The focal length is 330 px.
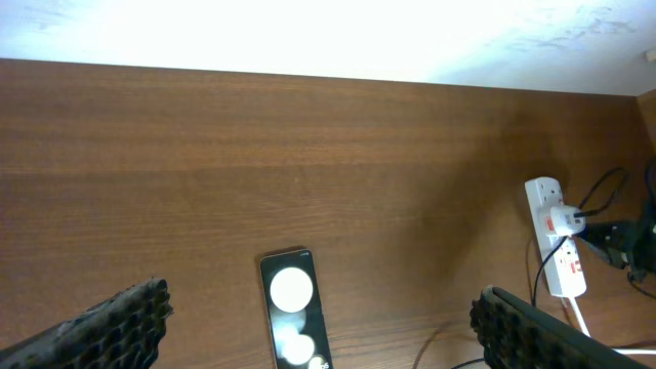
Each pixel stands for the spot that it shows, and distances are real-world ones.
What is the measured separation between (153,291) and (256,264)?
35.8cm

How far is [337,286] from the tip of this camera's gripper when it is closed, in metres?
0.380

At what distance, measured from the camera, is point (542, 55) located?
55.8 centimetres

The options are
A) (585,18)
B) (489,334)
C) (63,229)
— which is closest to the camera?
(489,334)

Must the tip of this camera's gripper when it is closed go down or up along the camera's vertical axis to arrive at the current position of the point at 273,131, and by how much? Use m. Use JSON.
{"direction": "up", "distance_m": 0.112}

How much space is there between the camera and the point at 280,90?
507mm

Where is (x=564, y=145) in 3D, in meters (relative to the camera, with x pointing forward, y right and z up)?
(0.674, 0.481, 0.083)

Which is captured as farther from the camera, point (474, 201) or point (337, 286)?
point (474, 201)

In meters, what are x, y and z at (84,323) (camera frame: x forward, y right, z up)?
(0.067, -0.050, -0.028)

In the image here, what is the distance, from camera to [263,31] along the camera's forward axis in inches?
16.47

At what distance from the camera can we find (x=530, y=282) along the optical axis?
0.563 m

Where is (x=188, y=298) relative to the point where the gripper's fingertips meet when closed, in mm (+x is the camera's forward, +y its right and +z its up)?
(305, -169, -103)

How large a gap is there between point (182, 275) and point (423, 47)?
0.459m

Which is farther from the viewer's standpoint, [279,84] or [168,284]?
[279,84]

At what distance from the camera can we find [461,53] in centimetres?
52.3

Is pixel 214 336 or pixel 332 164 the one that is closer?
pixel 214 336

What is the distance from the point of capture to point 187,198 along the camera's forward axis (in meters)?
0.429

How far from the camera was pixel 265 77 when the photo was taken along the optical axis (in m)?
0.505

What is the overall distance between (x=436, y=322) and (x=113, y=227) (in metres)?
0.455

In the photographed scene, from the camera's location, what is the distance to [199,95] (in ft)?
1.530

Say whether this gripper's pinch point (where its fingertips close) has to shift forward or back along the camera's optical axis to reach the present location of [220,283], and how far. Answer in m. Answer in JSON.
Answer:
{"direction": "forward", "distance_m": 0.321}

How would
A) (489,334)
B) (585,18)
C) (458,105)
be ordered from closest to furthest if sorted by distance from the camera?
(489,334) < (585,18) < (458,105)

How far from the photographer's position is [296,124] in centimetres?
50.1

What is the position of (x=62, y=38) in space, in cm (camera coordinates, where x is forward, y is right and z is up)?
(38.5, -31.2, 17.2)

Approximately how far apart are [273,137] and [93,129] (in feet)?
0.741

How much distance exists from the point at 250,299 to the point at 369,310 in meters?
0.165

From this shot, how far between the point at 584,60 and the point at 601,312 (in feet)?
1.494
